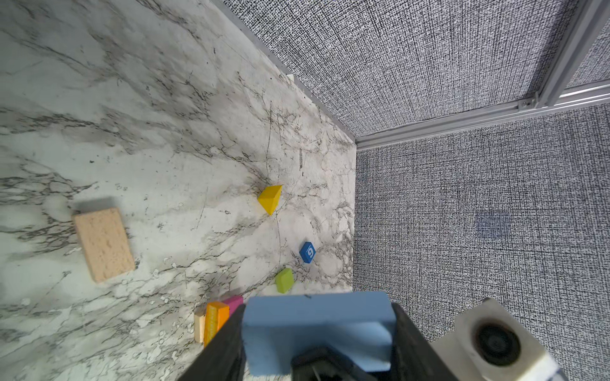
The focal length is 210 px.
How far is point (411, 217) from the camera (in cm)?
64.6
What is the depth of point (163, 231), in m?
0.244
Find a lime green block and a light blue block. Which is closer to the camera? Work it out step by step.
Lime green block: at (284, 279), depth ≈ 38.3 cm
Light blue block: at (346, 322), depth ≈ 7.9 cm
Comparison: 7.9 < 38.3
Closer: light blue block
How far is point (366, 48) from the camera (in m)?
0.432
